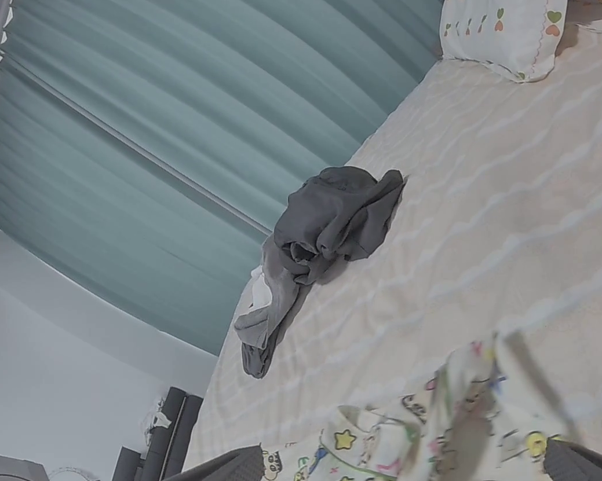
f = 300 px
Please estimate how far the spot at pixel (189, 102) lies from the spot at pixel (317, 143). Use centimeters. Answer: 71
In this picture, how far from the camera is the spot at pixel (363, 28)? Use centimeters. Answer: 123
Need depth of the spot at pixel (541, 117) from the camera. Use centimeters. Answer: 30
Order the spot at pixel (189, 102) and the spot at pixel (138, 436) by distance to the camera: which is closest? Answer: spot at pixel (189, 102)
What distance is the spot at pixel (176, 231) from the camera at? Use centimeters. Answer: 206
Depth estimate for the spot at pixel (317, 143), please. Use centimeters. Answer: 155
How far is the spot at pixel (201, 335) from where the picture was taken? Use centimeters. Answer: 269
The spot at pixel (541, 117) from the spot at pixel (201, 335), distance? Use centimeters. Answer: 286
